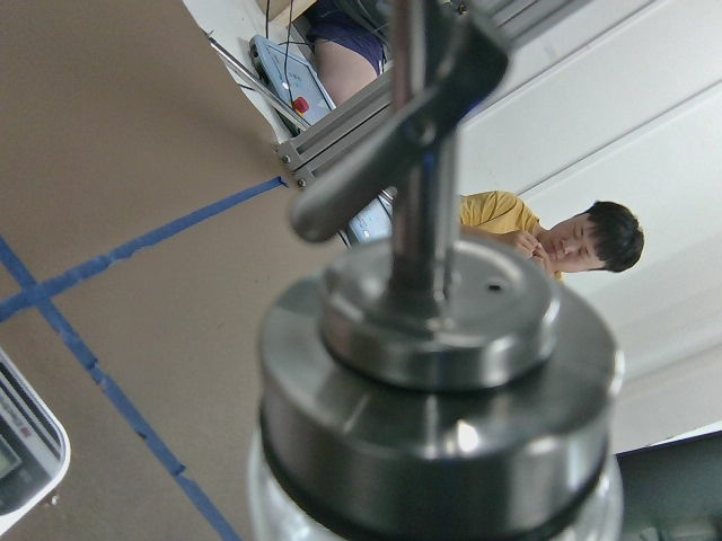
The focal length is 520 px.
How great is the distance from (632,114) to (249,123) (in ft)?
6.99

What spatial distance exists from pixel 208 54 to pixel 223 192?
218mm

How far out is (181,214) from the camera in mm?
424

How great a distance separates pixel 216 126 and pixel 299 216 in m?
0.45

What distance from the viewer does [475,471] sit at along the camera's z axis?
4.38 inches

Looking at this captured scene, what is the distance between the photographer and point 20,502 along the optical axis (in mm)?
211

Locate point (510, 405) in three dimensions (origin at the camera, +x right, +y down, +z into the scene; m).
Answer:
(0.034, 0.031, 0.119)

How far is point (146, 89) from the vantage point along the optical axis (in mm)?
470

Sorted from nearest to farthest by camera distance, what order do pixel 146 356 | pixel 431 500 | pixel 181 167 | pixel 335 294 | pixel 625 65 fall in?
1. pixel 431 500
2. pixel 335 294
3. pixel 146 356
4. pixel 181 167
5. pixel 625 65

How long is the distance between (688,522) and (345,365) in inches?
37.43

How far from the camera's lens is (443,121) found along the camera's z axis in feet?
0.37

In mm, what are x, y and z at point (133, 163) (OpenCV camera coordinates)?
(-178, -82, 406)

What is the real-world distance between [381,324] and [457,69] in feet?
0.19

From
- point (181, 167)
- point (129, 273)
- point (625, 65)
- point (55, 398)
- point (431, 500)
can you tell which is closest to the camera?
point (431, 500)

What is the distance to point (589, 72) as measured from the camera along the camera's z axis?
2.22 metres

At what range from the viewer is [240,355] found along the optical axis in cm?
40.1

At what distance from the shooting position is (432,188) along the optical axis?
121 mm

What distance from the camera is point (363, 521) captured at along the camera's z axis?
118 millimetres

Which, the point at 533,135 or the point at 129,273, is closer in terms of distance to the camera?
the point at 129,273

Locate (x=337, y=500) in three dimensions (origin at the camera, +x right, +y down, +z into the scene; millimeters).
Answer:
(-6, 53, 120)

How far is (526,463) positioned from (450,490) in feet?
0.06

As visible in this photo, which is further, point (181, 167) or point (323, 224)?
point (181, 167)

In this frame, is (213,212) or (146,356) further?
(213,212)
